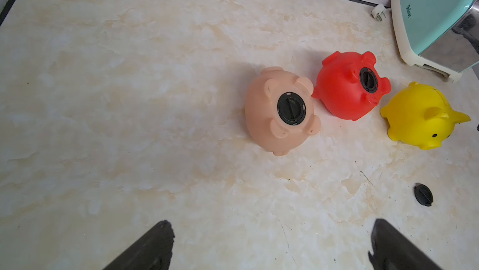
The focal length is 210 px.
What width must the gripper clear to close on the red pig?
(A) 20 cm
(B) 35 cm
(C) 60 cm
(D) 11 cm
(D) 11 cm
How far back from the lens is the red pig?
(A) 34 cm
(B) 20 cm
(C) 56 cm
(A) 34 cm
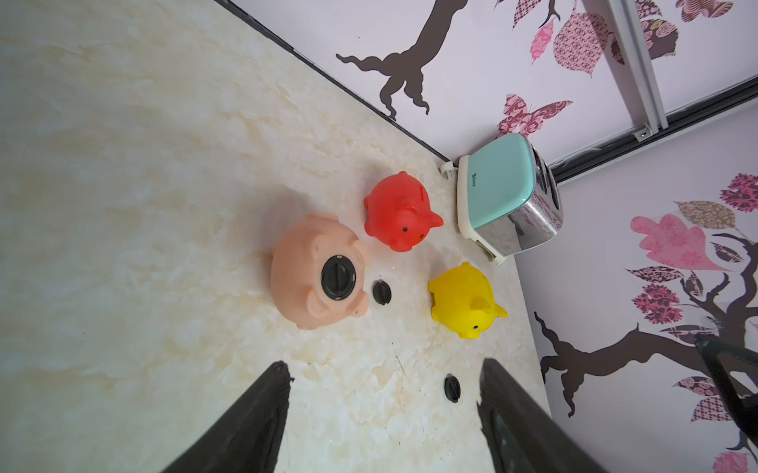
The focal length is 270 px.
What width must the gripper clear to close on the red piggy bank located at (401,220)?
(A) 5 cm
(B) 11 cm
(B) 11 cm
How far back from the lens is the toaster?
(A) 32 cm
(B) 57 cm
(B) 57 cm
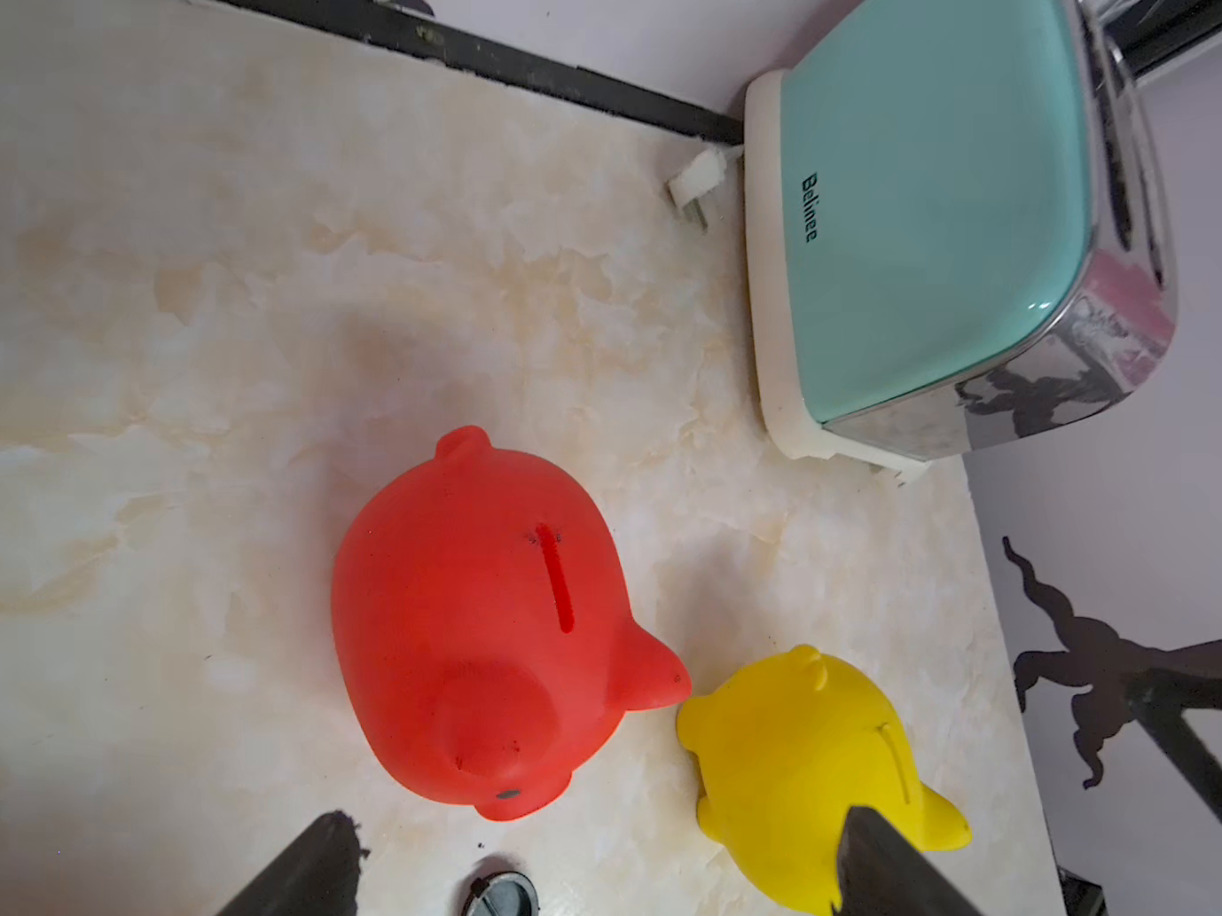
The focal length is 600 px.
How far back from the lens is the red piggy bank located at (499,659)?
(A) 67 cm
(B) 33 cm
(C) 17 cm
(D) 8 cm
(C) 17 cm
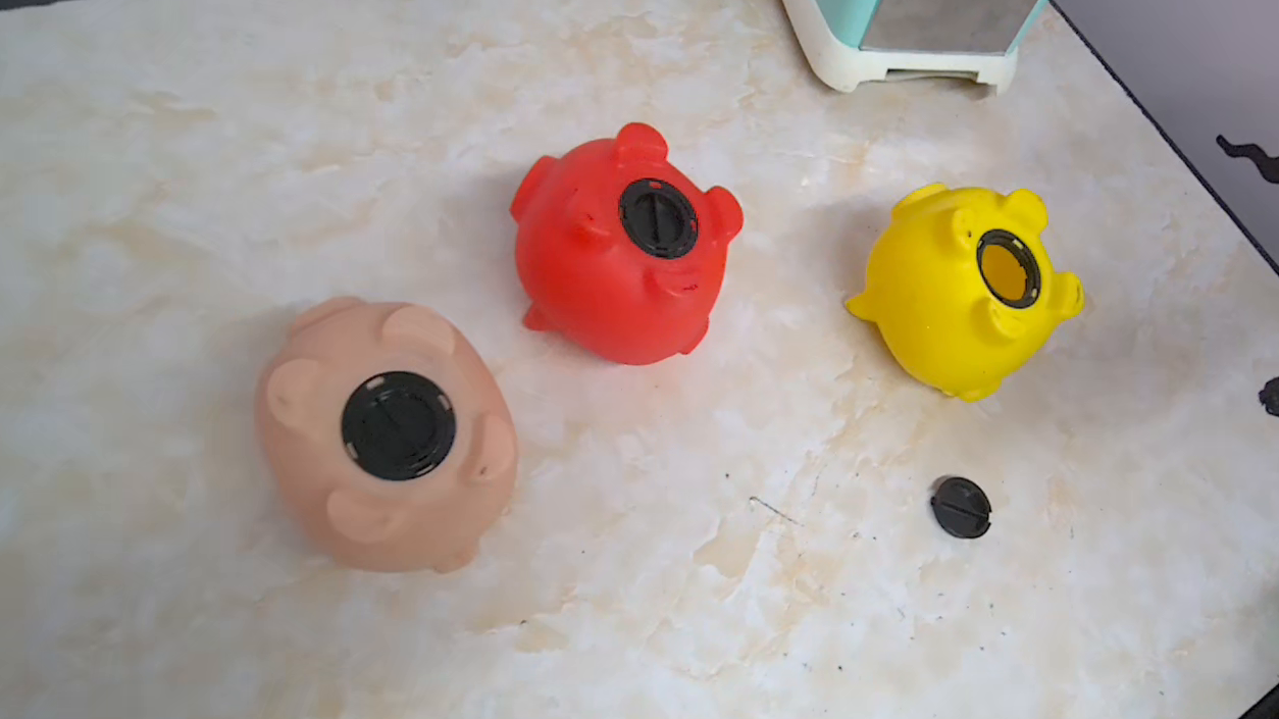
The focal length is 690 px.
How far back from the lens is the peach-pink piggy bank located at (381,406)?
(A) 48 cm
(B) 28 cm
(B) 28 cm
